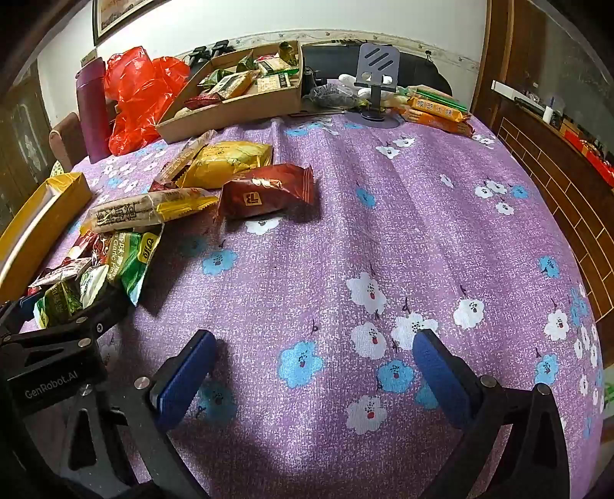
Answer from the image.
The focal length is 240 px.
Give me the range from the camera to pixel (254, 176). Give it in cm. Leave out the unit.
14.5
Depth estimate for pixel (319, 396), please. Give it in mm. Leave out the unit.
88
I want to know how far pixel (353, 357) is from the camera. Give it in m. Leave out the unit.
0.100
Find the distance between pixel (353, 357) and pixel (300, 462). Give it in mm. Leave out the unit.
55
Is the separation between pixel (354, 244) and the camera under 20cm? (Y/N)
Y
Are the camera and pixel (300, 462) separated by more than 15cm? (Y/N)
N
